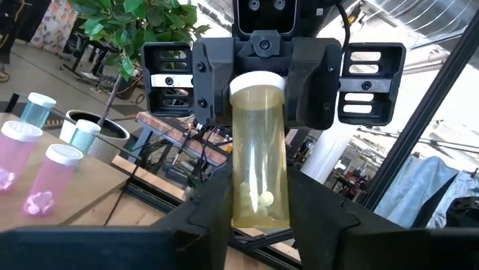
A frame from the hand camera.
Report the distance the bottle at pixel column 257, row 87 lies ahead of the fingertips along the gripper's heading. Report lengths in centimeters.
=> 1.1 centimeters in the pointing direction.
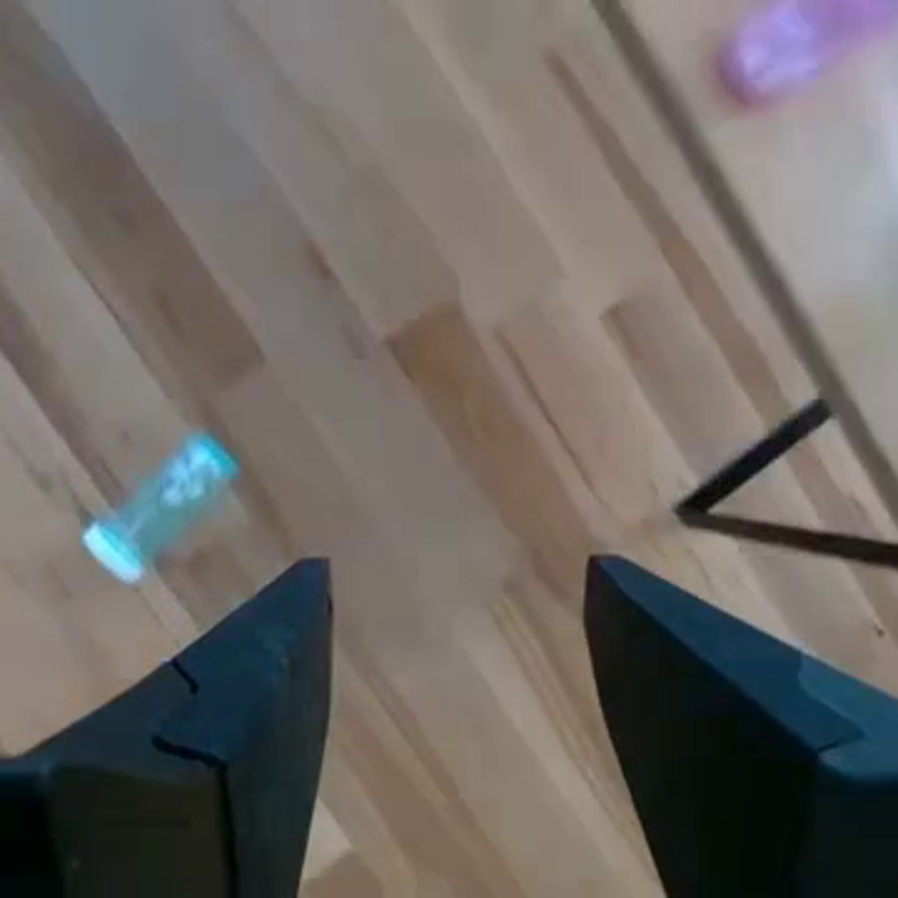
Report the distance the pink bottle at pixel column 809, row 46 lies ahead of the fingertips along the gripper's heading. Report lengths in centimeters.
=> 13.6 centimeters in the pointing direction.
